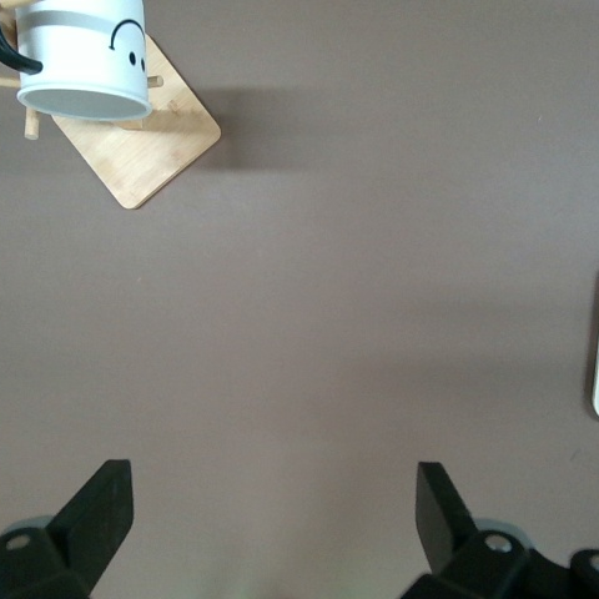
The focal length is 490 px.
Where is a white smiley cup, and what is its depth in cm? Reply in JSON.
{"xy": [80, 55], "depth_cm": 32.8}
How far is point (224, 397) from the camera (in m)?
0.654
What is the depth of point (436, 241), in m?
0.616
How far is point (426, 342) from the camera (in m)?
0.632
